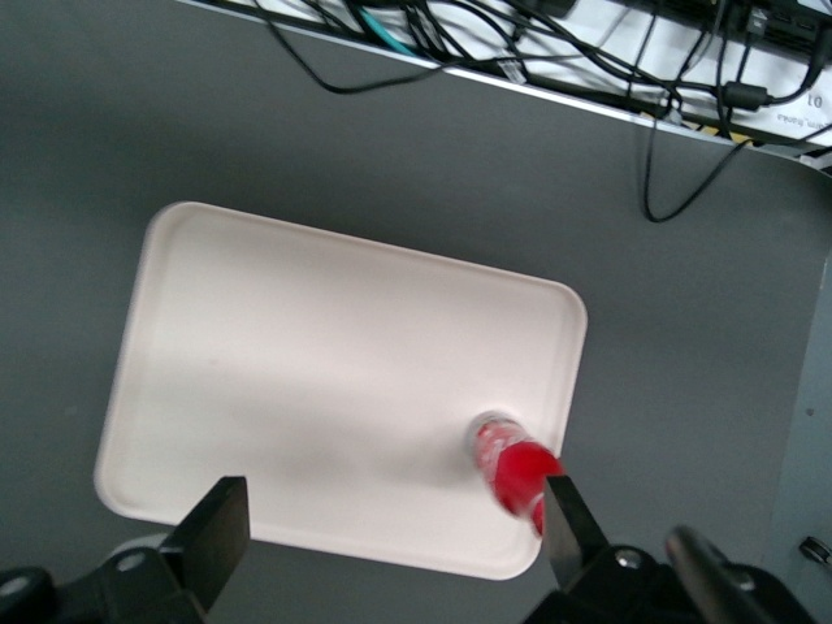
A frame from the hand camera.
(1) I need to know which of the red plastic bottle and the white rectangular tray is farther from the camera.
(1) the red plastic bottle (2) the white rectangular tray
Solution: 2
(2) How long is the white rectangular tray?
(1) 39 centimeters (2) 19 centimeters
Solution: 1
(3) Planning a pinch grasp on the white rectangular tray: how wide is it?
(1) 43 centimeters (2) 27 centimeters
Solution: 2
